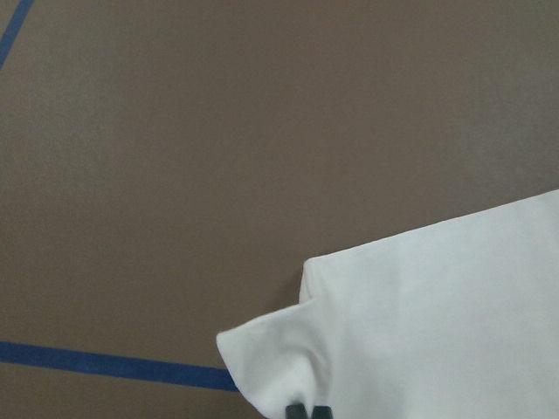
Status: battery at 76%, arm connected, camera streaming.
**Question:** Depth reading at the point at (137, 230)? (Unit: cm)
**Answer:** About 23.0 cm

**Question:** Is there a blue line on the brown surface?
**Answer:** Yes, there is.

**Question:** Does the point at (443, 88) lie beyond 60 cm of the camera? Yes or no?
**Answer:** No

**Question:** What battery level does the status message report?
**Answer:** 76%

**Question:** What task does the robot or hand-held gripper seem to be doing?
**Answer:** Handling or folding fabric

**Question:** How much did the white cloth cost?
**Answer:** I can't tell the cloth's price from a photo.

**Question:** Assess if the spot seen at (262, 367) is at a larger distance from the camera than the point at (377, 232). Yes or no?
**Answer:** No

